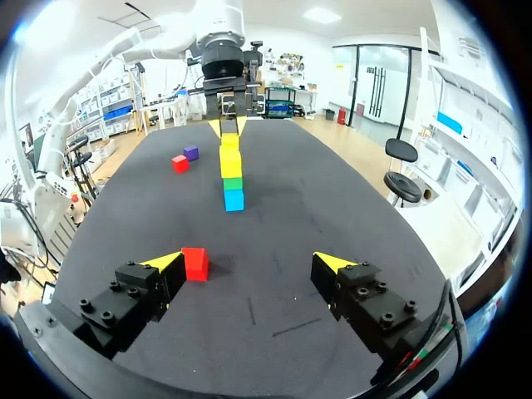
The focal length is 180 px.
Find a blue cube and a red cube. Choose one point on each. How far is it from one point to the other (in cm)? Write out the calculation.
Blue cube: pixel (233, 195), depth: about 27.8 cm
Red cube: pixel (196, 259), depth: about 18.1 cm
Offset across the image: about 7.9 cm
Depth offset = 27.8 - 18.1 = 9.7 cm
Straight-line distance = sqrt(offset across the image^2 + depth offset^2) = sqrt(7.9^2 + 9.7^2) = 12.5 cm
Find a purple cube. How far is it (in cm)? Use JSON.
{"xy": [191, 153], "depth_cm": 42.6}
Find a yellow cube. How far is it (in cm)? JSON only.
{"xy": [229, 155], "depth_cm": 25.7}
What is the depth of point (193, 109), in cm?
358.5
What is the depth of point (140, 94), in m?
3.022
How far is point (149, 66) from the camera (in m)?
2.805
